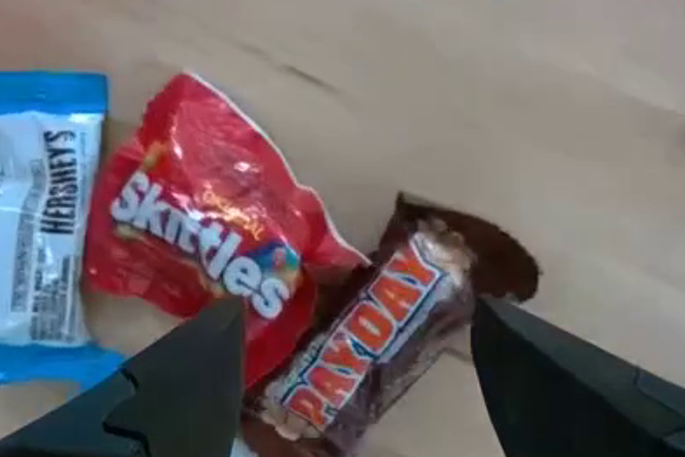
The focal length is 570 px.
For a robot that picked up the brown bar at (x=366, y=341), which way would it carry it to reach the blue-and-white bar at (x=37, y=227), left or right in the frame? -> left
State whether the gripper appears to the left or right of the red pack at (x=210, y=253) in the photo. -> right
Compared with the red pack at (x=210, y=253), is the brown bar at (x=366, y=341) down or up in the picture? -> down
